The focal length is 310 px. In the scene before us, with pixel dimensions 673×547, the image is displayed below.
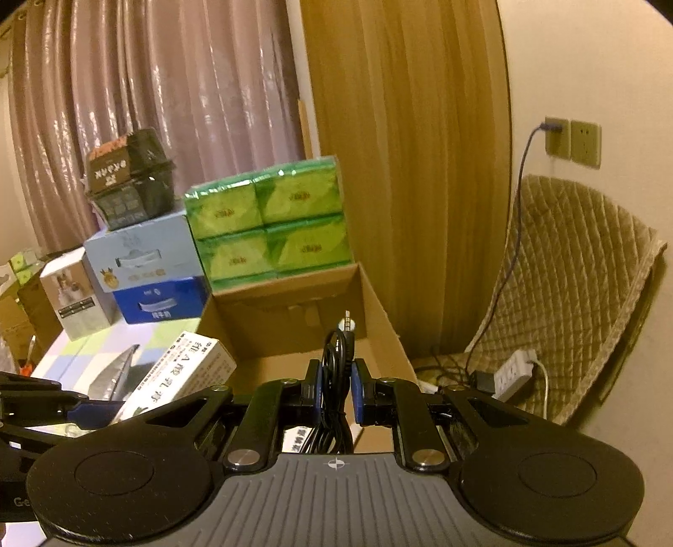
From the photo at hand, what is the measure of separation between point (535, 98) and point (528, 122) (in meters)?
0.069

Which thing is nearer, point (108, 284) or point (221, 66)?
point (108, 284)

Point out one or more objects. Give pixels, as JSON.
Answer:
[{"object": "coiled black audio cable", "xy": [339, 358]}]

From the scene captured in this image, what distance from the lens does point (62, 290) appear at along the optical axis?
511mm

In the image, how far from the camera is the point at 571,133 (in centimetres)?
44.9

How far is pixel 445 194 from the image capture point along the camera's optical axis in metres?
0.724

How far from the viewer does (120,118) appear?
44.13 inches

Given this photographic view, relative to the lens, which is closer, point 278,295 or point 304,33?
point 278,295

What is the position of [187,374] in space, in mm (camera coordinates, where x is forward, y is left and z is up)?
(162, 84, -47)

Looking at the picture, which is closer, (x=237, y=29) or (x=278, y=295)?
(x=278, y=295)

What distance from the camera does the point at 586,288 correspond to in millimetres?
446

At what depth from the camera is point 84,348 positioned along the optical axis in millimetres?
539

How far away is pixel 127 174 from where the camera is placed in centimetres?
44.2

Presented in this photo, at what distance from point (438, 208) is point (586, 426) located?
65.8 cm

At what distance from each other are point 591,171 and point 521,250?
10.47 inches

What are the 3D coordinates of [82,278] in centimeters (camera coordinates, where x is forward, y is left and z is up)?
(52.8, 55.3, 2.7)

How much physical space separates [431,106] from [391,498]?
75.8cm

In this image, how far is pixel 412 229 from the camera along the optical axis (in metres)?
0.761
